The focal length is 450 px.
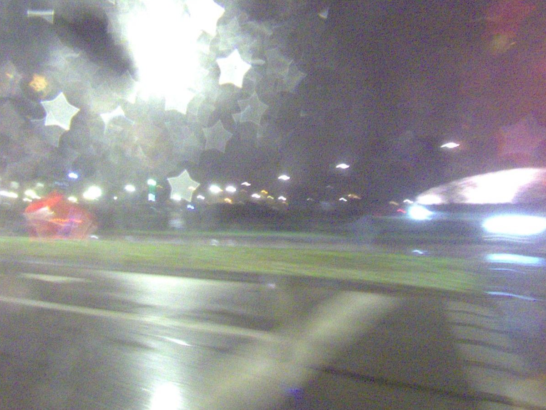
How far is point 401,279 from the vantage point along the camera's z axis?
803 centimetres

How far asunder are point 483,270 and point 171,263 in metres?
6.38

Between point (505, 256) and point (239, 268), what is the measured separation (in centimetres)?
840

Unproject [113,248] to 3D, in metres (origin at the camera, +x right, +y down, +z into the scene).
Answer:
(-5.06, 1.35, 13.85)

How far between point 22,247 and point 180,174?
1372cm

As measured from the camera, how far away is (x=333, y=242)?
22575 mm

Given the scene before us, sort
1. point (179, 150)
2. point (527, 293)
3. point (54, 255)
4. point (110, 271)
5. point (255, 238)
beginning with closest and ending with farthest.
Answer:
point (527, 293) → point (110, 271) → point (54, 255) → point (255, 238) → point (179, 150)

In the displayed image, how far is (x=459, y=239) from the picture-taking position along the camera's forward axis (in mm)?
22337

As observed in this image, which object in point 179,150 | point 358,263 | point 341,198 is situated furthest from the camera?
point 341,198

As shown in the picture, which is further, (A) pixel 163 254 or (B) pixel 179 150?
(B) pixel 179 150

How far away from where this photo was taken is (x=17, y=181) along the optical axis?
33455 millimetres

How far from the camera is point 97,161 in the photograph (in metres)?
31.7

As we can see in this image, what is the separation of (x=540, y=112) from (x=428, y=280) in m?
73.0

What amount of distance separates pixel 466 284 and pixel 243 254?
5702 millimetres

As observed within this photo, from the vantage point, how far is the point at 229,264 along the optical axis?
32.4 feet

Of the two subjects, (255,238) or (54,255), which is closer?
(54,255)

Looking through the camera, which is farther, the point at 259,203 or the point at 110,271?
the point at 259,203

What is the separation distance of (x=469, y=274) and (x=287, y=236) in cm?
1673

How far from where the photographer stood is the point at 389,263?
1041 centimetres

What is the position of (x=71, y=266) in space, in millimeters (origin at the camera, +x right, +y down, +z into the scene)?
(-4755, 1415, 10214)

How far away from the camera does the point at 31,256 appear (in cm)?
1112

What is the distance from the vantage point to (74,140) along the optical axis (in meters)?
27.4

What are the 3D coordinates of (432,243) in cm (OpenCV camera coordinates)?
(701, 163, 2147)
